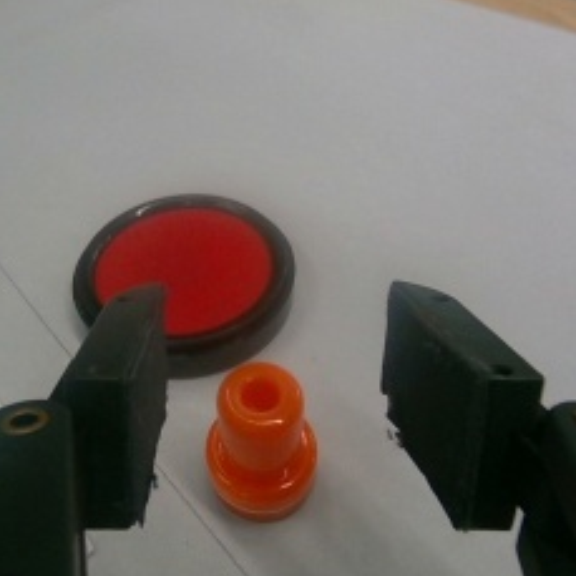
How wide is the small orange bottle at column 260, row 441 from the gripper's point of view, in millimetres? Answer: Width-wise, the small orange bottle at column 260, row 441 comes in at 26 millimetres.
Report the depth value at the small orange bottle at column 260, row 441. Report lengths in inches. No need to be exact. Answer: Measured from the camera, the small orange bottle at column 260, row 441 is 4 inches away.
